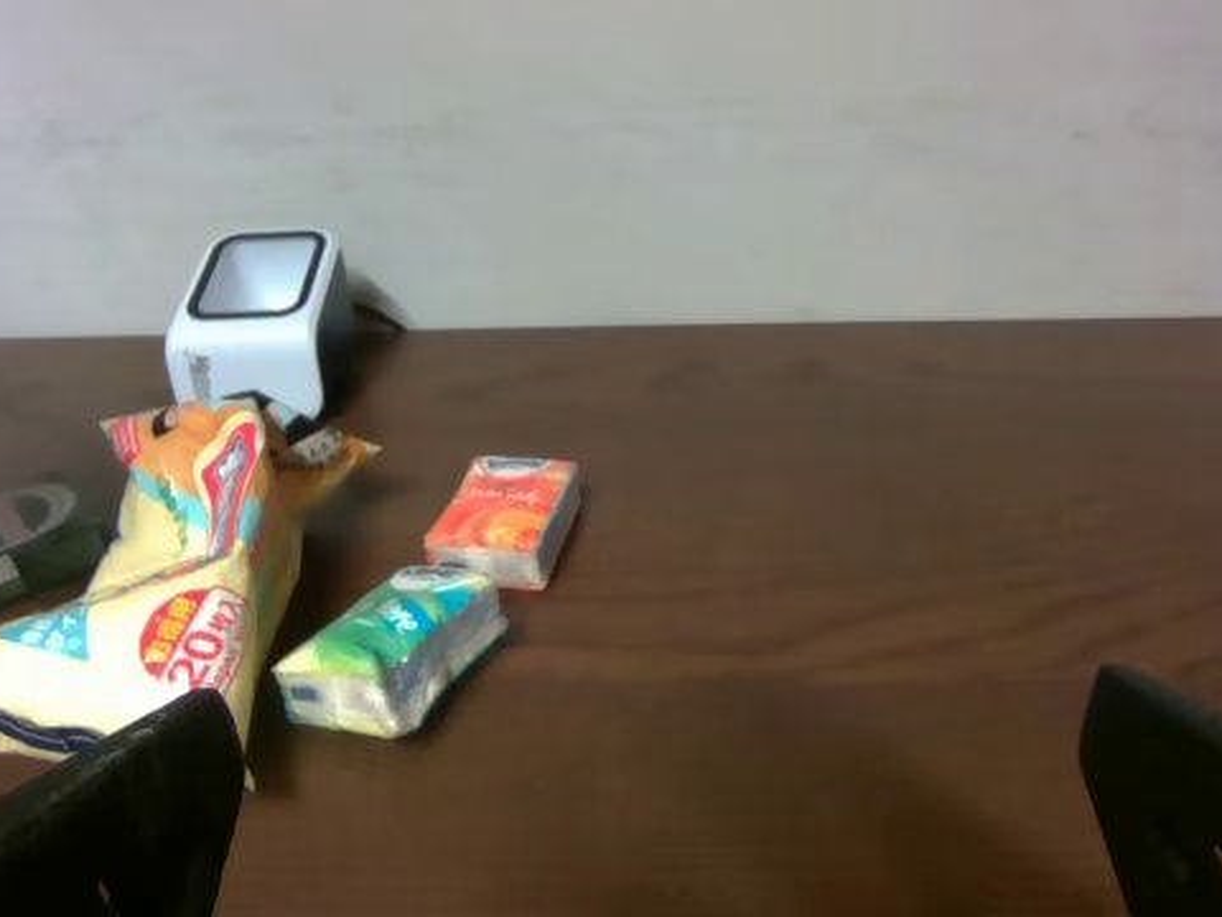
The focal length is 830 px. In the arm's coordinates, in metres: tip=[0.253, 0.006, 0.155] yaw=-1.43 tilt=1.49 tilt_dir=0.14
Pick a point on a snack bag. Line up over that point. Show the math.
Snack bag: at (31, 686)
Where the gripper would land: below the image
Error right in the image ≈ -0.197 m
Error up in the image ≈ 0.123 m
Image right, in the arm's axes = (cos(yaw), sin(yaw)) = (cos(-1.43), sin(-1.43)) = (0.140, -0.990)
Image up, in the arm's axes = (-sin(yaw), cos(yaw)) = (0.990, 0.140)
Move = error right · image right + error up · image up = -0.197 · (0.140, -0.990) + 0.123 · (0.990, 0.140) = (0.094, 0.212) m
New position = tip + move = (0.253, 0.006) + (0.094, 0.212) = (0.347, 0.218) m
Length of the move = √(0.094² + 0.212²) = 0.232 m
Already lined up (within 0.02 m)? 0.232 ≥ 0.02, so no
